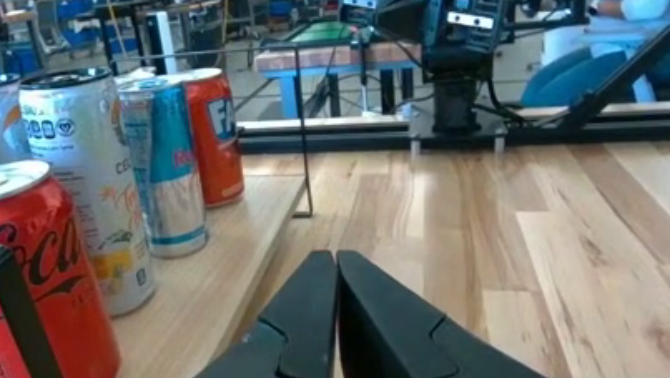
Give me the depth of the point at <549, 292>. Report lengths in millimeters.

421 mm

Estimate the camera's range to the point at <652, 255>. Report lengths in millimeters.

459 mm

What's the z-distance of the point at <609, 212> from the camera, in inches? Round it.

21 in

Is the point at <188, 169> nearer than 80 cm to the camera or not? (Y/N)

Y

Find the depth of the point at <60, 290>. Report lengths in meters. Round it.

0.24 m

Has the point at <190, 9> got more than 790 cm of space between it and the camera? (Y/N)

N

